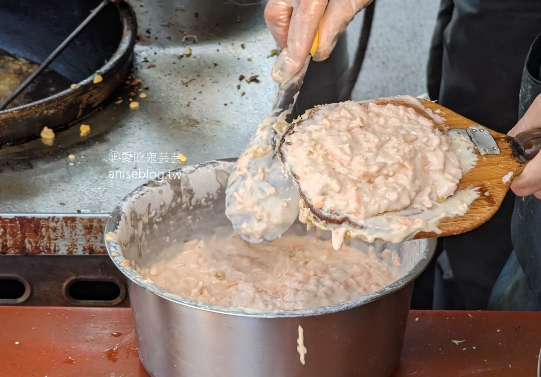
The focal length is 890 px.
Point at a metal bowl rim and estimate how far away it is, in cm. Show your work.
Position in the image: (246, 312)
Opposite edges: (106, 242), (406, 285)
Size in pixels = sqrt((406 - 106)**2 + (285 - 242)**2) = 303 px
True size ~ 27.4 cm
Distance = focal length * true size / size in pixels = 890 * 27.4 / 303 = 80.5 cm
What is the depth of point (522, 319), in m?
0.956
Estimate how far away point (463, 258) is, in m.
1.345
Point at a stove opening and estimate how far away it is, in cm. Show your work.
Position in the image: (93, 290)
Opposite edges: (66, 290), (120, 291)
Size in pixels = sqrt((120 - 66)**2 + (291 - 290)**2) = 54 px
True size ~ 6.9 cm
Distance = focal length * true size / size in pixels = 890 * 6.9 / 54 = 113.7 cm
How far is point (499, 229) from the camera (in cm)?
131.6
